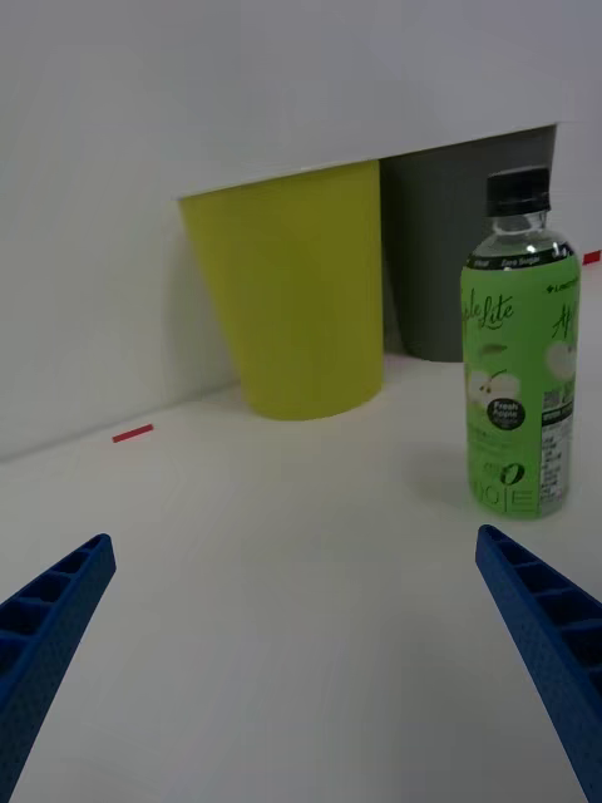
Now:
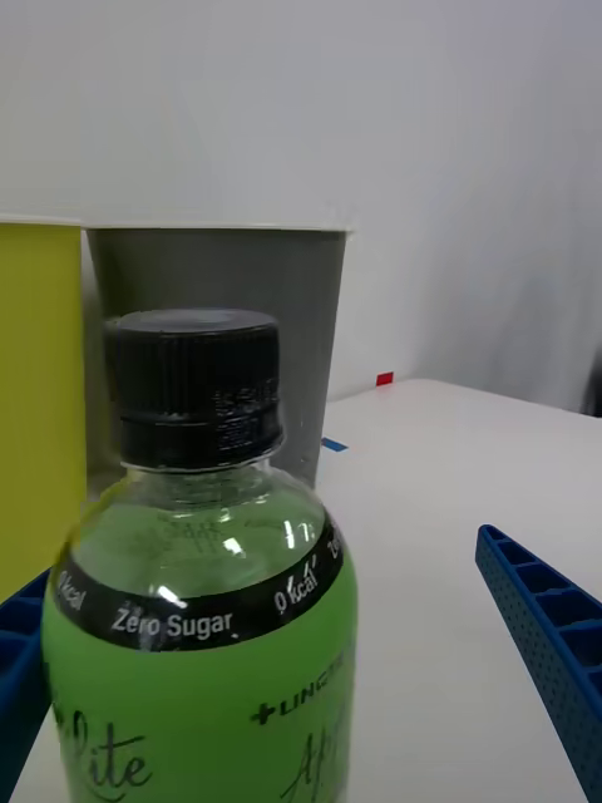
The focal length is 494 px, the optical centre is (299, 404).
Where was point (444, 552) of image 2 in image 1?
out of view
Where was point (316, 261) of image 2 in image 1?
[534, 151]
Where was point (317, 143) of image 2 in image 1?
[524, 45]
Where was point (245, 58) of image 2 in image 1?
out of view
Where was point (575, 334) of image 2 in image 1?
out of view
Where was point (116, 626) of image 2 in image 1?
[501, 266]
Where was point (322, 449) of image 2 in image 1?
hidden
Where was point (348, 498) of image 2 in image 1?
hidden
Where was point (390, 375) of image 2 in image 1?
[597, 254]
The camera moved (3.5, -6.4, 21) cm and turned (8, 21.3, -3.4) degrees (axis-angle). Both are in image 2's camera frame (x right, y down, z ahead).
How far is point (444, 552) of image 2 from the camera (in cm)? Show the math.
Same point in image 1: out of view, so can't triangulate
Depth ≈ 37.2 cm
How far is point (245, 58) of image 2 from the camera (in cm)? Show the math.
Same point in image 1: out of view, so can't triangulate
Depth ≈ 49.1 cm
